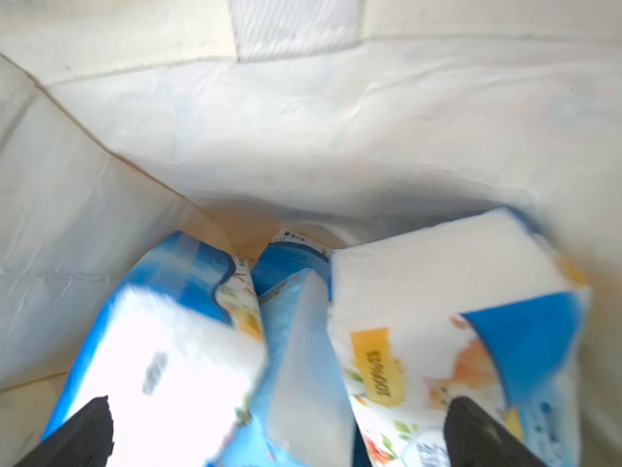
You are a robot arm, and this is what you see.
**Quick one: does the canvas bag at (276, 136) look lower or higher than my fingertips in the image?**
Higher.

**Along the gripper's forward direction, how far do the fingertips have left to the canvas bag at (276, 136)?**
8cm.

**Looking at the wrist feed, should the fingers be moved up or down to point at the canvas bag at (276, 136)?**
Up.

